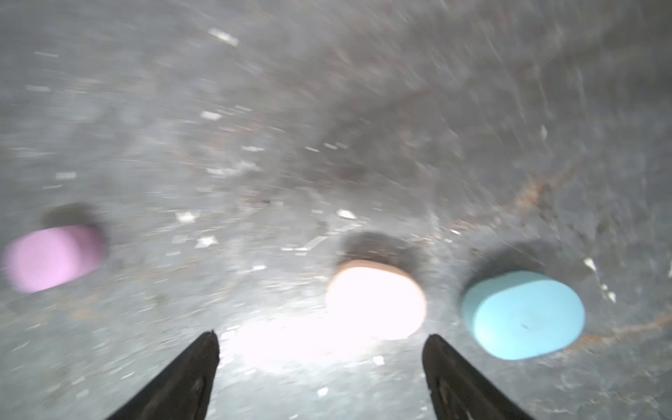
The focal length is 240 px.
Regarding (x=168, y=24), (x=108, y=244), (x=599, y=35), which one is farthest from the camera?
(x=108, y=244)

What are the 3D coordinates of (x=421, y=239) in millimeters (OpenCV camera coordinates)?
(69, 19, 166)

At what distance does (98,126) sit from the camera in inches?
7.48

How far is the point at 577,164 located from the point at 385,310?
151 mm

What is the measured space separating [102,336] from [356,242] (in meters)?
0.238

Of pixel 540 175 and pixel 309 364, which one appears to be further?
pixel 309 364

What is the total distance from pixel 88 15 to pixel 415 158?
27.0cm

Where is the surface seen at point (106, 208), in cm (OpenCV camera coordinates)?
(-18.1, -0.1, 19.6)

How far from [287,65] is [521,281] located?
0.203 m

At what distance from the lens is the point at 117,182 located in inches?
7.58

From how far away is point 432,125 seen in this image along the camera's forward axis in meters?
0.159

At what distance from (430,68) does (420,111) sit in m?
0.026

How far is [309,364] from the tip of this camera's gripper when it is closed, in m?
0.110

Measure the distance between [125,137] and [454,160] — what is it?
25.0 cm

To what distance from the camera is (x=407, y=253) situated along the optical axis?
0.552 feet

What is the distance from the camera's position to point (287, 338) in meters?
0.186

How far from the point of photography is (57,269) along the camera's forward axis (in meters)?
0.180

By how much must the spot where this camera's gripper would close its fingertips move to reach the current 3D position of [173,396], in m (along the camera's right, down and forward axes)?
(-0.047, 0.003, -0.023)

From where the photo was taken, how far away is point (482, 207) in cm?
15.9

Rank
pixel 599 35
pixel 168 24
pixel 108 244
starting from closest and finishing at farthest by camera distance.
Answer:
1. pixel 599 35
2. pixel 168 24
3. pixel 108 244

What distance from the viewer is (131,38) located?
0.180 m

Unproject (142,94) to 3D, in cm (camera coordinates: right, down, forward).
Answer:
(-14.1, -8.4, 18.3)

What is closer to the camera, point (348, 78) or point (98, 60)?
point (348, 78)

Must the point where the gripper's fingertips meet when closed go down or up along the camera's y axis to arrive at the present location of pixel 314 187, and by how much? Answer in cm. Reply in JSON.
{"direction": "up", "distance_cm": 6.7}

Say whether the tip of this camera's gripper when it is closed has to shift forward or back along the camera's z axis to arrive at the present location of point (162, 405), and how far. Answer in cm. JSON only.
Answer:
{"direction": "back", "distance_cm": 2.8}

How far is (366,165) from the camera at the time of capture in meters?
0.166

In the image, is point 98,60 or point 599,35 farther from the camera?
point 98,60
